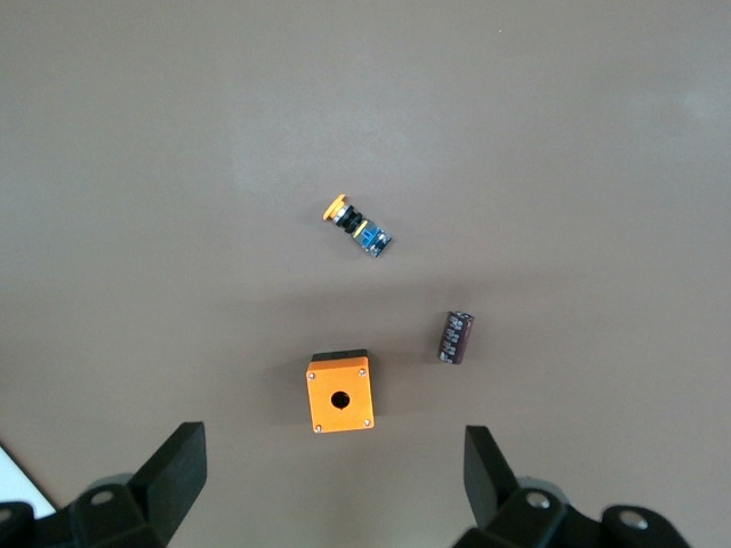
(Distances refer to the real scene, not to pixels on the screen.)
Query: distance from the point at [378, 327] to the point at [69, 180]?
Result: About 41.8 cm
Query: i need the depth for the point at [374, 462]
Result: About 59.6 cm
Query: how far apart the point at [495, 356] and the point at [54, 50]
Result: About 64.5 cm
Query: Could you estimate how far the point at [615, 287] is from the camera?
Result: About 55.9 cm
